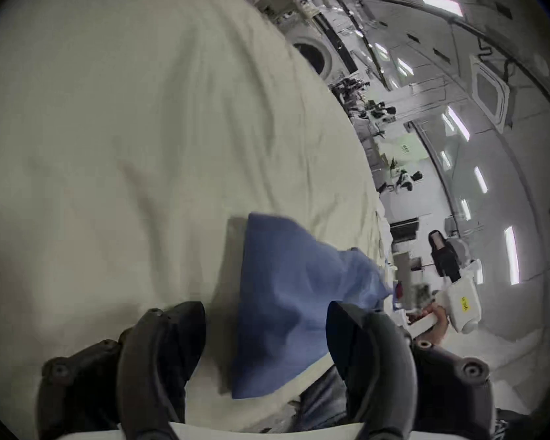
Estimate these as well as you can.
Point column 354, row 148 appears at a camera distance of 0.73 m.
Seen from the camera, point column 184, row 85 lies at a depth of 0.11 m.
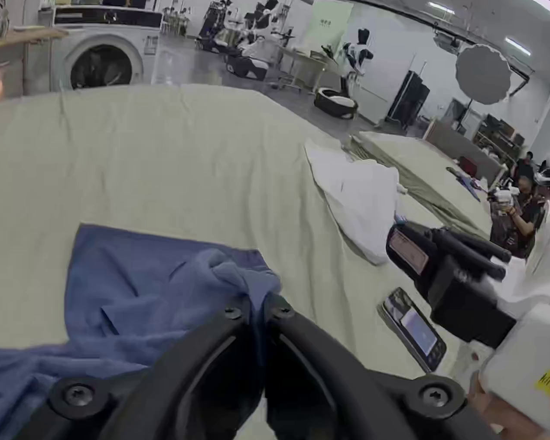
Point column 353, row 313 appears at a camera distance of 0.36 m.
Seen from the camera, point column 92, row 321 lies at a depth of 0.21 m.
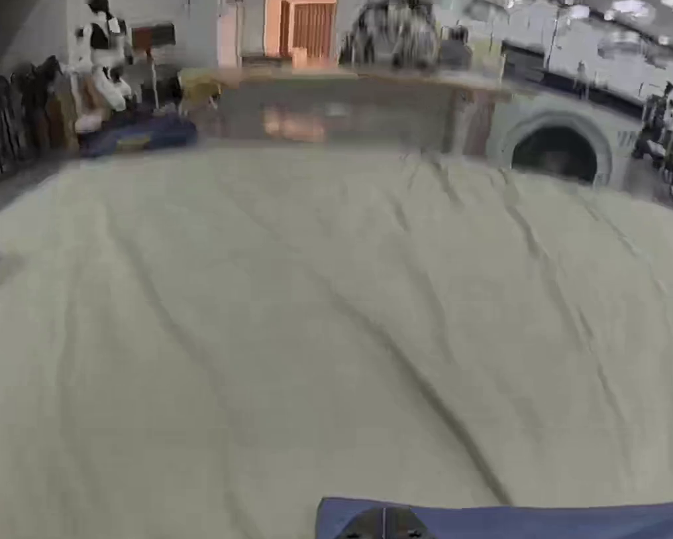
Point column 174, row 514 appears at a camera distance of 0.18 m.
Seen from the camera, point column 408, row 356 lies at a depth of 0.29 m.
